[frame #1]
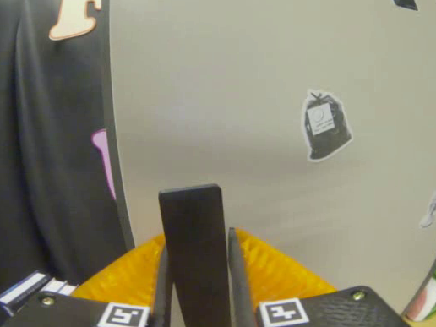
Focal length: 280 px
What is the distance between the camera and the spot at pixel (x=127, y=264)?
11.4 centimeters

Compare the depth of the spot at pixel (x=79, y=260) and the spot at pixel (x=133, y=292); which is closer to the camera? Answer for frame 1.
the spot at pixel (x=133, y=292)

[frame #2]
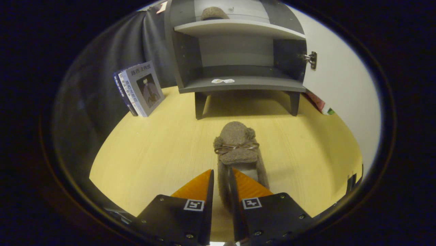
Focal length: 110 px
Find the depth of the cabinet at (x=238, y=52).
39.0 centimeters

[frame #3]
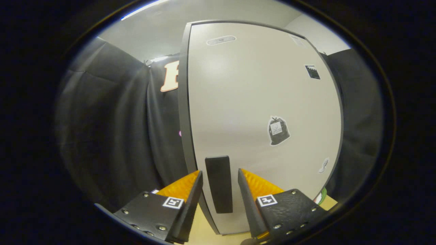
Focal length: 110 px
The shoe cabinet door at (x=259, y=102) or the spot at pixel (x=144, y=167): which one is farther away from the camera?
the spot at pixel (x=144, y=167)

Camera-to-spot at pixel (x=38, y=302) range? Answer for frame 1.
6.8 centimeters

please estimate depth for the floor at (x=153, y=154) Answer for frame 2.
25.3 centimeters

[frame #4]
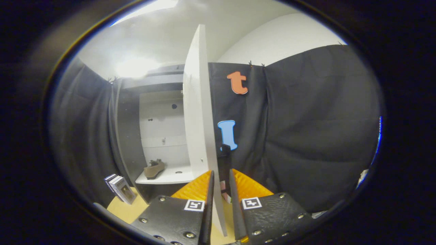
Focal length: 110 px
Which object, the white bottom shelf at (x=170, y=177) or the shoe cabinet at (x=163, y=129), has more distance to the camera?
the shoe cabinet

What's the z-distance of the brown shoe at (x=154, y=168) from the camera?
47.4 centimeters

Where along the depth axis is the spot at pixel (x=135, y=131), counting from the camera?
53.5 centimeters

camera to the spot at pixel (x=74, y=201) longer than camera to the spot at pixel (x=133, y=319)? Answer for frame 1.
yes

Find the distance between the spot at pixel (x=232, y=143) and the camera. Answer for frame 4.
96.3 centimeters

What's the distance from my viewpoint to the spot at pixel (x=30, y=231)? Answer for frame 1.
61.7 centimeters

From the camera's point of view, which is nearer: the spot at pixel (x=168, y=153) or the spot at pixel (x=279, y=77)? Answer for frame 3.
the spot at pixel (x=279, y=77)

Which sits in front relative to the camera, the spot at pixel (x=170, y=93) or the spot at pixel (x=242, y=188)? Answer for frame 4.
the spot at pixel (x=242, y=188)

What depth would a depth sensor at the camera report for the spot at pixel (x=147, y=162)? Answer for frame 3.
57.2 centimeters

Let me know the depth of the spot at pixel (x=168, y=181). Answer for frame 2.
19.6 centimeters

